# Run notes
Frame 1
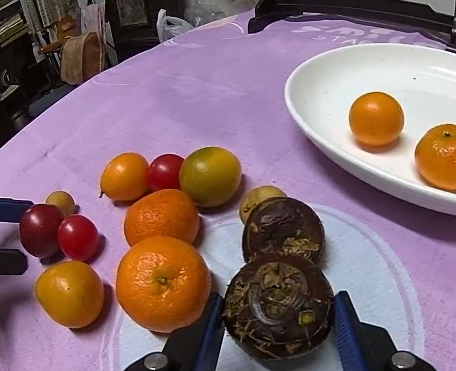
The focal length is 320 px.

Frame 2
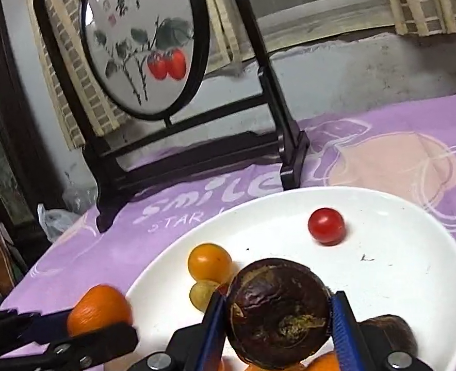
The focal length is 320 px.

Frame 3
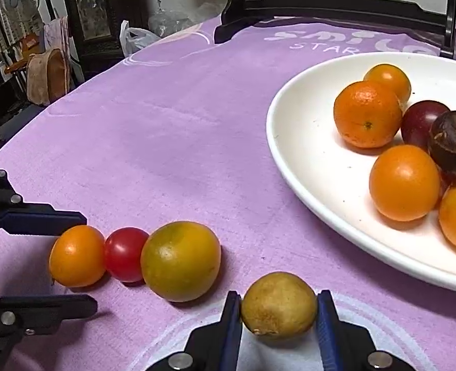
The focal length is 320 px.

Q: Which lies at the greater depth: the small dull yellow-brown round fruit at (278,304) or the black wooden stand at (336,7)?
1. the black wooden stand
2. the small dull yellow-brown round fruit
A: 1. the black wooden stand
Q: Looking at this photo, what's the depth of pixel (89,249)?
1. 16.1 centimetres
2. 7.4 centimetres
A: 1. 16.1 centimetres
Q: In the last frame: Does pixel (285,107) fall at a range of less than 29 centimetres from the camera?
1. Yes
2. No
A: 1. Yes
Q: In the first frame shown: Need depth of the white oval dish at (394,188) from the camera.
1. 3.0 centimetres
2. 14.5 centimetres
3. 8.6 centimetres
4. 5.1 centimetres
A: 2. 14.5 centimetres
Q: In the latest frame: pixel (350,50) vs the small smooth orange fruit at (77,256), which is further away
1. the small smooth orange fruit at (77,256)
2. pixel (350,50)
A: 2. pixel (350,50)
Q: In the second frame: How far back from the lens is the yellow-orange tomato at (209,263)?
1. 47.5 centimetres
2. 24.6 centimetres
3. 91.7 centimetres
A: 2. 24.6 centimetres
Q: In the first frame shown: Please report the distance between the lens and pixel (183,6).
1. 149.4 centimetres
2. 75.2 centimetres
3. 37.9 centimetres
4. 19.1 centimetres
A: 1. 149.4 centimetres
